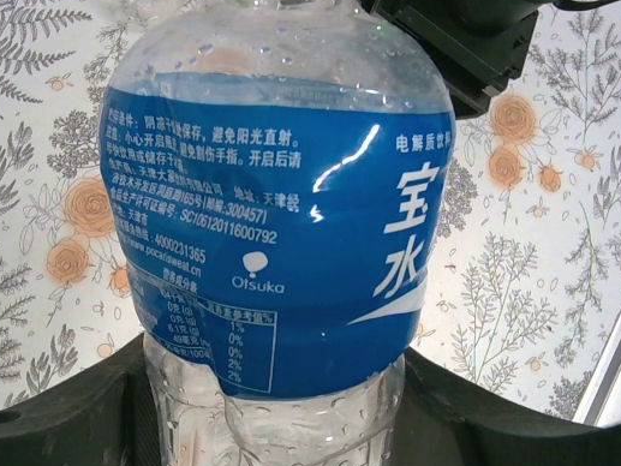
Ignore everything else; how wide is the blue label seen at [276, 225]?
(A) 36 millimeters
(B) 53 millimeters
B
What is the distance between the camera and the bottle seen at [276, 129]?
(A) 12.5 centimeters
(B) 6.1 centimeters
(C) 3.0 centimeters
B
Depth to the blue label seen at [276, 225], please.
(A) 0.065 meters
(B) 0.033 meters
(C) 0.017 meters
A
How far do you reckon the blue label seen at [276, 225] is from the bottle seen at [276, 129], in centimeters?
1.3 centimeters
